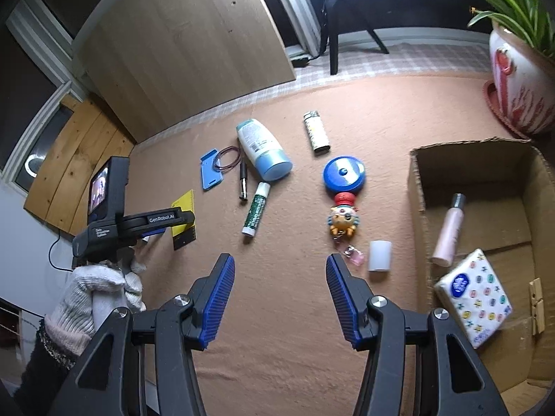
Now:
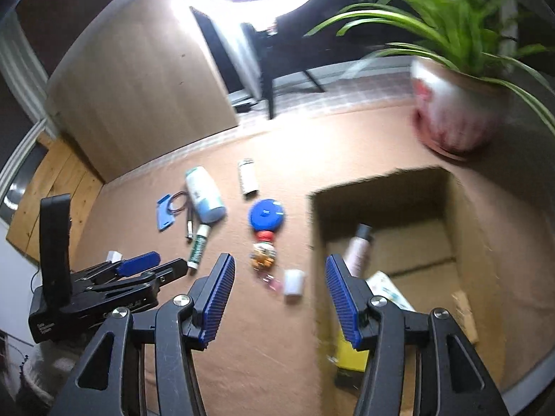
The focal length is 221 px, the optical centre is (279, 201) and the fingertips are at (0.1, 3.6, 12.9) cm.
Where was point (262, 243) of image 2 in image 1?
[342, 206]
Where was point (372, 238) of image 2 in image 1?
[465, 211]
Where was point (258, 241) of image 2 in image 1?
[337, 205]
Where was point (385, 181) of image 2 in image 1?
[481, 147]
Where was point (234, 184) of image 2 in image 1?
[298, 139]
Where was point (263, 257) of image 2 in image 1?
[344, 223]
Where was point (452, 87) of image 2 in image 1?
[532, 65]
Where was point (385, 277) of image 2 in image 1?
[482, 255]
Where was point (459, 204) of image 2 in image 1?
[542, 185]
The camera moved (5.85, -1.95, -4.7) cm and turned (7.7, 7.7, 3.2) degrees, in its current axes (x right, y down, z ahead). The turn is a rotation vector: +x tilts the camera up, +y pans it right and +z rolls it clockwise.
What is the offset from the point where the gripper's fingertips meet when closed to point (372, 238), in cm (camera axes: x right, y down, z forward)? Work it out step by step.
Same point in image 1: (465, 211)
Lens distortion: too large to triangulate
Depth ≈ 23.8 cm
Right of the camera ≈ 10.8 cm
Down from the camera ≈ 4.3 cm
From the fingertips = (right, down, depth) - fingertips = (10.8, 4.3, 23.8) - (0.1, 3.6, 12.9) = (10.7, 0.7, 10.9) cm
If I closed now, would that point be between the fingertips? no
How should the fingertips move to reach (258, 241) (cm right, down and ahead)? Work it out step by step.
Same point in image 1: (337, 205)
Lens distortion: small
With the camera's turn undone = (337, 205) rotated by (-7.7, -7.7, -3.2) degrees = (308, 232)
Disparity in x = 308 - 258 = 50 px
Pixels from centre = 308 - 279 = 29 px
Depth = (focal length * move right - pixels from centre * move ahead) / disparity = (221 * 5.85 - 29 * (-4.7)) / 50 = (1292.85 - (-136.3)) / 50 = 1429.15 / 50 = 28.6 cm
Right of the camera = (x - centre x) * depth / focal length = (258 - 279) * 28.6 / 221 = -2.7 cm
Down from the camera = (y - centre y) * depth / focal length = (241 - 201) * 28.6 / 221 = 5.2 cm
From the fingertips = (right, down, depth) - fingertips = (-2.7, 5.2, 28.6) - (0.1, 3.6, 12.9) = (-2.8, 1.6, 15.7) cm
If I closed now, would that point be between the fingertips? no
